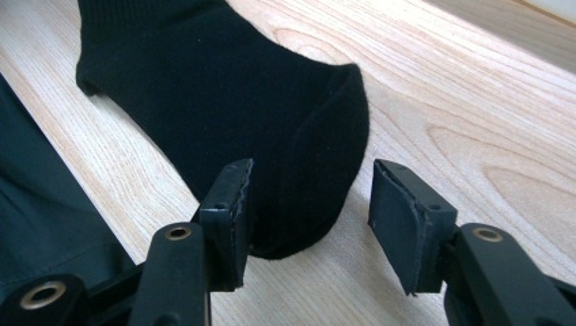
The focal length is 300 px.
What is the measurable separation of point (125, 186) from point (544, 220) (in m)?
0.18

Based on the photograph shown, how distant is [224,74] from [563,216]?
0.529 ft

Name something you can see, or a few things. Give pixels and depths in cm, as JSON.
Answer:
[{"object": "sock", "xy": [272, 136], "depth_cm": 13.0}]

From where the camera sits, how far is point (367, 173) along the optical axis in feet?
0.39

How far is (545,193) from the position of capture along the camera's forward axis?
117mm

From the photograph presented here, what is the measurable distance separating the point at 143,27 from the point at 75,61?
4.8 cm

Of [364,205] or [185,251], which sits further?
[364,205]

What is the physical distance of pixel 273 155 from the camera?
12.4cm

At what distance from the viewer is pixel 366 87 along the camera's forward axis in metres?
0.15

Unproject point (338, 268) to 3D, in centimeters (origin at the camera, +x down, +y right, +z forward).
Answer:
(4.2, 2.1, 11.8)

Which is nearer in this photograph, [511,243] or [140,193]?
[511,243]

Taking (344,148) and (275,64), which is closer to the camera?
(344,148)

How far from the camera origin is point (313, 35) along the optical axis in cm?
16.2

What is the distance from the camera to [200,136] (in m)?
0.14

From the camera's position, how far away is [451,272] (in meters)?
0.07

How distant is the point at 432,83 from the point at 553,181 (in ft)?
0.21

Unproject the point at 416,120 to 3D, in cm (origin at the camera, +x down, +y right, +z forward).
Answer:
(-2.0, 6.0, 13.6)

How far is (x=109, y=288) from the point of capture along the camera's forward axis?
0.06 metres
